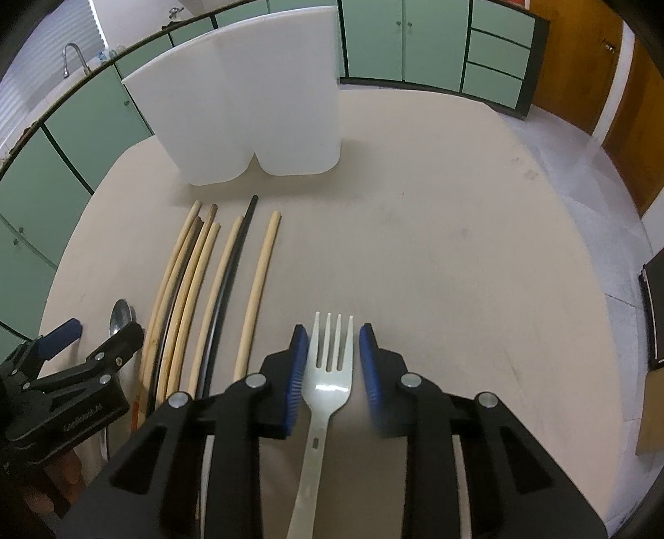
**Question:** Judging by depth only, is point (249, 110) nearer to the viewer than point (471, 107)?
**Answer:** yes

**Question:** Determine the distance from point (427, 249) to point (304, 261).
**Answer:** My estimate is 74 mm.

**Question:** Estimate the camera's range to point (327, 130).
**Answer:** It's roughly 159 mm from the lens.

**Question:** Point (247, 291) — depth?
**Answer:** Point (247, 291) sits about 147 mm away.

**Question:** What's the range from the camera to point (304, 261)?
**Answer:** Its depth is about 153 mm.

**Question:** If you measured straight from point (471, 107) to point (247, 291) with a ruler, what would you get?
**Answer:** The distance is about 320 mm.

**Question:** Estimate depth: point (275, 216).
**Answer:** I'd say 168 mm.

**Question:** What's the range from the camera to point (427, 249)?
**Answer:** Close to 148 mm.

